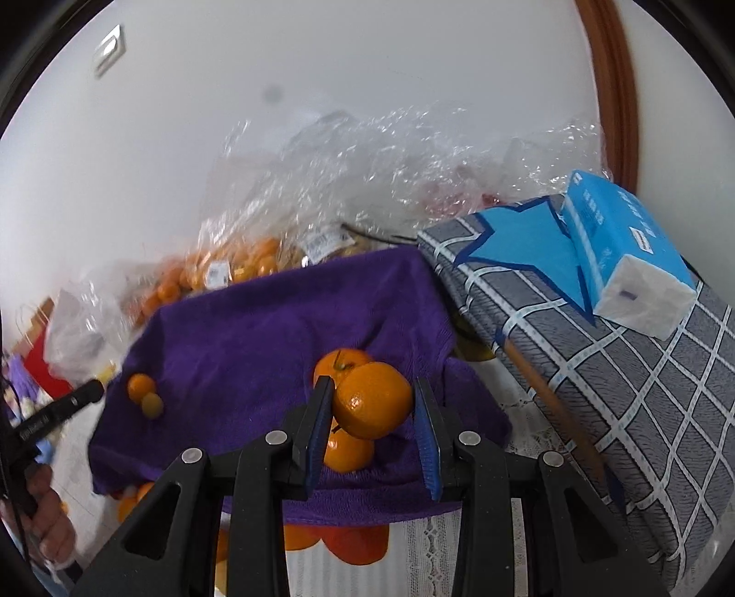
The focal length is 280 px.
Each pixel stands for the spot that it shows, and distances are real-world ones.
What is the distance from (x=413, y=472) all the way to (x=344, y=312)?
0.488 ft

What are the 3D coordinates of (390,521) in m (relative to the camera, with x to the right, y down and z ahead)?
(0.009, 0.107, 0.116)

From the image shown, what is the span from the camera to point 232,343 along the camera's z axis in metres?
0.258

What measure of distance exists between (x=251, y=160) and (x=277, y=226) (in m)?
0.114

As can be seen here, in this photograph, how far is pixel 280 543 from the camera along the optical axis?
1.67 inches

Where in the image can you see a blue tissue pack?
(630, 256)

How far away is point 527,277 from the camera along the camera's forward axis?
18.0 cm

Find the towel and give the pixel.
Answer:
[257,331]

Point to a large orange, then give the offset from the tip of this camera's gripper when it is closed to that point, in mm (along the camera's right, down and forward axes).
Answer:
[373,398], offset (-1, -4, -27)

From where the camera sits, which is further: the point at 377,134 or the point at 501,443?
the point at 377,134

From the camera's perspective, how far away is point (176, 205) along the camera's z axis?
0.369 meters

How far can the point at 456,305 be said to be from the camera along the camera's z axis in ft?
0.710

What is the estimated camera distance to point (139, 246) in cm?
40.9

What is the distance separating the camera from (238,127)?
30.7 centimetres

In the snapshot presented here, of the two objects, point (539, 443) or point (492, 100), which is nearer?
point (539, 443)

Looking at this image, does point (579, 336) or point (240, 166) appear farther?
point (240, 166)

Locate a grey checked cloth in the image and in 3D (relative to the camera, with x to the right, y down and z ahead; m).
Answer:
(611,376), at (0.127, 0.034, 0.108)

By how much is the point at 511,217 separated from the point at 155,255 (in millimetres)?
585

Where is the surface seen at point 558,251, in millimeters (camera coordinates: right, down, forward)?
(160, -53, 202)

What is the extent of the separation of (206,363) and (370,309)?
172mm

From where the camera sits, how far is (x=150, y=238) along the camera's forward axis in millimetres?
400
